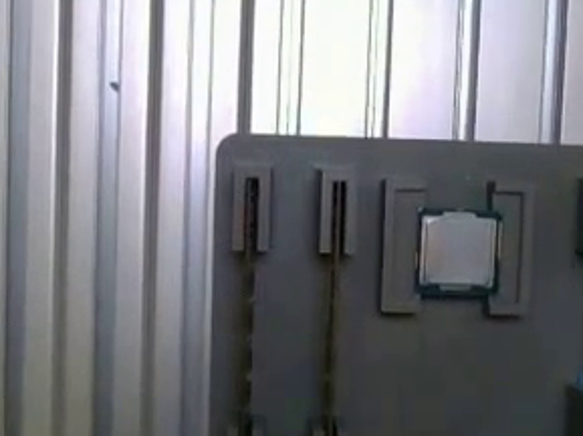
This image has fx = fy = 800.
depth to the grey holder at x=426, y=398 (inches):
14.0
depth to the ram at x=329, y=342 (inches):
13.8
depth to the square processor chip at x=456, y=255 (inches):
13.4
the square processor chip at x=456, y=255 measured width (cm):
3.2
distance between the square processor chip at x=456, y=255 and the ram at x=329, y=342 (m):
0.067
